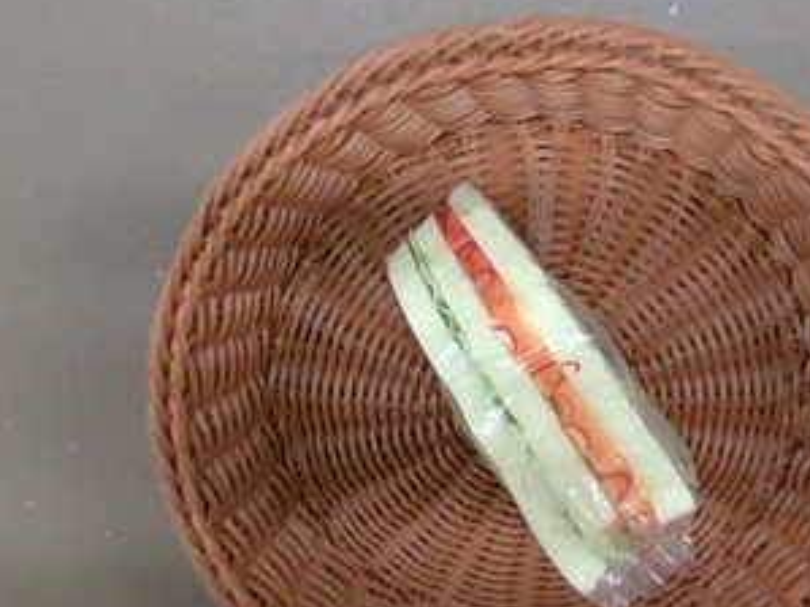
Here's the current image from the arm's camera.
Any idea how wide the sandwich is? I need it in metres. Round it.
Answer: 0.06 m.
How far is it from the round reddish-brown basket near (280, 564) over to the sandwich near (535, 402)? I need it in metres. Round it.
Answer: 0.15 m.
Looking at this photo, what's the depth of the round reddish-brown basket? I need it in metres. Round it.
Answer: 0.43 m.
